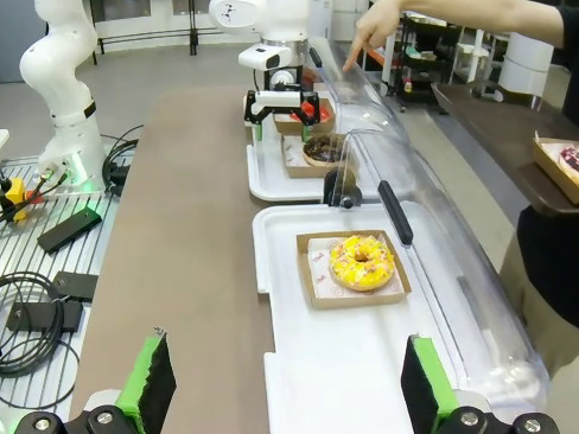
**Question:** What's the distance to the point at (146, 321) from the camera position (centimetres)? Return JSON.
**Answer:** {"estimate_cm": 54.6}

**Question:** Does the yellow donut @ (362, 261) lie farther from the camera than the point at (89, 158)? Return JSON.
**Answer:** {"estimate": false}

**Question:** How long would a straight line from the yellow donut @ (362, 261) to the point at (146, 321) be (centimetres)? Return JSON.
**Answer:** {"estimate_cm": 31.5}

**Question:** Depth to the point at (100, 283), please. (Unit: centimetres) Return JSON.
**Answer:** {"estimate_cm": 59.5}

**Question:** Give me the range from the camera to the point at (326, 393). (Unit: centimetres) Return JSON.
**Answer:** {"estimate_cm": 47.3}

